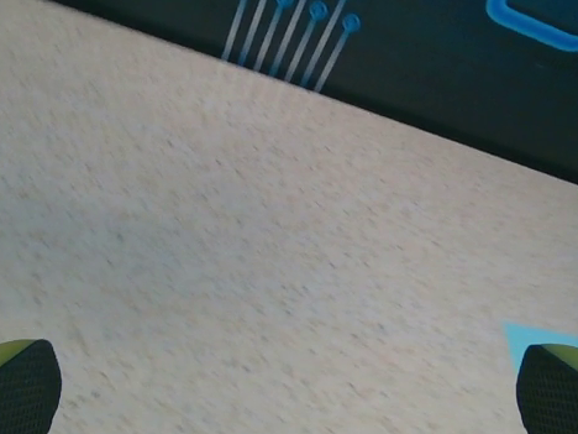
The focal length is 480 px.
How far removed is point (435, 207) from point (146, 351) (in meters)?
0.32

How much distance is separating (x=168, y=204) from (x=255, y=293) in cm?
9.8

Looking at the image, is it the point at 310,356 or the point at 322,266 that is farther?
the point at 322,266

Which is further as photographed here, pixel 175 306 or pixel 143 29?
pixel 143 29

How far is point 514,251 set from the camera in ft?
1.64

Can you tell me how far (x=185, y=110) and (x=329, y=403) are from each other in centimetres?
28.2

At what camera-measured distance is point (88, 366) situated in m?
0.29

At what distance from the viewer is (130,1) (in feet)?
1.57

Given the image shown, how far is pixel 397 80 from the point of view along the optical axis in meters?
0.54

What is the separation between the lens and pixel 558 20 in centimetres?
47.5

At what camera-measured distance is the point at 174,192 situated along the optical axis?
0.39 meters

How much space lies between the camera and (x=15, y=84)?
392mm

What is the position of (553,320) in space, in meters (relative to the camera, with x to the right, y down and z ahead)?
(0.250, 0.097, 0.460)

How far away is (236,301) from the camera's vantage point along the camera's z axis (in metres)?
0.35

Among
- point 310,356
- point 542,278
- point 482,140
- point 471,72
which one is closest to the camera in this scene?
point 310,356

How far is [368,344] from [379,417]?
5.2 centimetres

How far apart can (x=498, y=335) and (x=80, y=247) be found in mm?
348

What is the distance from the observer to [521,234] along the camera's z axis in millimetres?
521

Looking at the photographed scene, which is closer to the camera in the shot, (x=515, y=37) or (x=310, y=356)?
(x=310, y=356)

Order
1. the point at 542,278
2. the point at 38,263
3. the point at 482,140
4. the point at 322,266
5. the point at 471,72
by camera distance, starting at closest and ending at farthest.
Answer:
the point at 38,263 < the point at 322,266 < the point at 542,278 < the point at 471,72 < the point at 482,140

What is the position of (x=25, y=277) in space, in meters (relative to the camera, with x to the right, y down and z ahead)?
(-0.169, 0.039, 0.305)

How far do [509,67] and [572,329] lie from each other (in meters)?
0.28

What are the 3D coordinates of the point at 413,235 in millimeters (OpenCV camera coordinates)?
(117, 17, 458)
